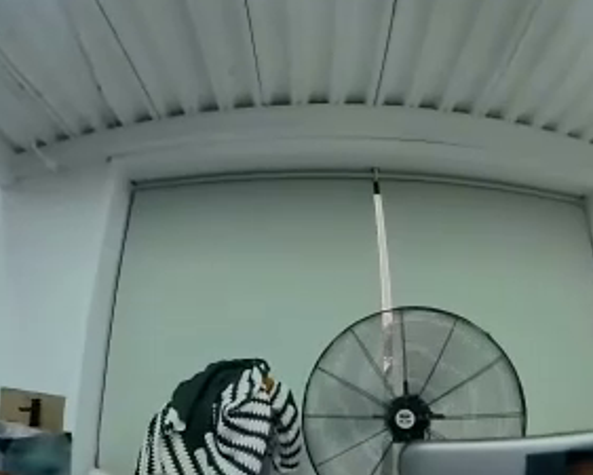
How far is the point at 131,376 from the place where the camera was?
5.292 ft

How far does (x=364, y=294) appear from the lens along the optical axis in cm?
188.5

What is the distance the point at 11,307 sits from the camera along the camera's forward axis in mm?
1621

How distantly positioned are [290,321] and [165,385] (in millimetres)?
833

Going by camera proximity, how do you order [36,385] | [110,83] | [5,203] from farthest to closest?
[5,203]
[110,83]
[36,385]

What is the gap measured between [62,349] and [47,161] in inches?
58.57

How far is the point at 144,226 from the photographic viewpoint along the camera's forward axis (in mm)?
2132

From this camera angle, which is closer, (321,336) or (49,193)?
(321,336)

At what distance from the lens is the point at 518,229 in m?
2.142

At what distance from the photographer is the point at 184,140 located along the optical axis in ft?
6.888

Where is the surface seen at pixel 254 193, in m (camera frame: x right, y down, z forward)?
(-0.281, -0.307, 2.228)

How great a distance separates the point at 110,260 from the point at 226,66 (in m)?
1.419

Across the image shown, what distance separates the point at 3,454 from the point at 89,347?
0.823 metres

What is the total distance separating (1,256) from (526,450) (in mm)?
2857

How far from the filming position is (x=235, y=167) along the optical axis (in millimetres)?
2271

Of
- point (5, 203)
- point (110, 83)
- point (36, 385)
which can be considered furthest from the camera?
point (5, 203)

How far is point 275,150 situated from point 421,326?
1487mm

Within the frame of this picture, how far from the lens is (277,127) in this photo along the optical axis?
2125 mm

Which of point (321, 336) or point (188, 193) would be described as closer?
point (321, 336)

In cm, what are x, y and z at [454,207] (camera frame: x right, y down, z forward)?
(107.4, -23.6, 219.8)

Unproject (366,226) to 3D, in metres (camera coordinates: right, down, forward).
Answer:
(0.442, -0.074, 2.101)

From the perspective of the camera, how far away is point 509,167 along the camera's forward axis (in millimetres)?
2214
